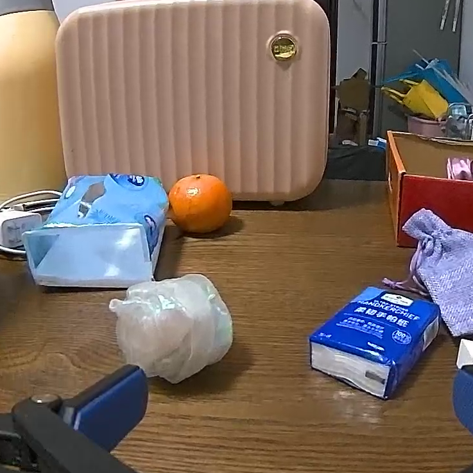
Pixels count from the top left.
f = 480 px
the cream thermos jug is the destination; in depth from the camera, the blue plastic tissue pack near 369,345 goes farther
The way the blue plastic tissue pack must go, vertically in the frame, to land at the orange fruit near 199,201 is up.
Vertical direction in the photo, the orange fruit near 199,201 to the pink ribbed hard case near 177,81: up.
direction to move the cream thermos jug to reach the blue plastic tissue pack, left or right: right
